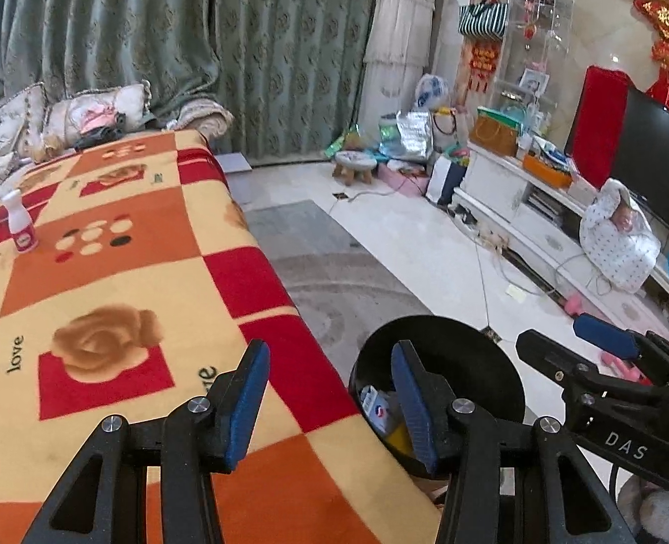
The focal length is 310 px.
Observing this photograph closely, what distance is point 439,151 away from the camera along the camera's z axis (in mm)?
1869

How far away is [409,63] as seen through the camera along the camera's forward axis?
1.81 m

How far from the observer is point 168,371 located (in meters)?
0.24

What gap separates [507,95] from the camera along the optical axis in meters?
1.43

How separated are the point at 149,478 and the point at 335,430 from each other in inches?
6.18

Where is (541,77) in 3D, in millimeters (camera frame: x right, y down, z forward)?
(1218, -1141, 1208)

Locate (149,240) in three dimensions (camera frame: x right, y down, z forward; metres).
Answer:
(-0.268, -0.047, 0.386)

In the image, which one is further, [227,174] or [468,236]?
[468,236]

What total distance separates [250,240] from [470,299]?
39.68 inches

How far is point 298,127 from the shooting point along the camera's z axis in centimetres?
211.7

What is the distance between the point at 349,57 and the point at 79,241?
228.2cm

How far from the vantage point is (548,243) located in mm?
1257

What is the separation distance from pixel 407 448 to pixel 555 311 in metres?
1.25

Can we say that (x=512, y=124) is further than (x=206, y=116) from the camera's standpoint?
Yes

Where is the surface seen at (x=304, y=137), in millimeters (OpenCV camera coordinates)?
(-232, -1039, 2189)

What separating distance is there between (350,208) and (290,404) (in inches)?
57.66

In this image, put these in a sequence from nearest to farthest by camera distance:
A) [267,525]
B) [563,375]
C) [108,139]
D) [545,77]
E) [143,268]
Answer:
[563,375] → [267,525] → [143,268] → [108,139] → [545,77]

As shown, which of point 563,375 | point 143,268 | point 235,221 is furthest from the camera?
point 235,221

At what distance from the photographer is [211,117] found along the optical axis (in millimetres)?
1103

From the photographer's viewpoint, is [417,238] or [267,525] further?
[417,238]

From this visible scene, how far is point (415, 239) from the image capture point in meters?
1.46

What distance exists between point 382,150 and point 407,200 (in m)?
0.48

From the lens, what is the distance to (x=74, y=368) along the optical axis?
0.21 m
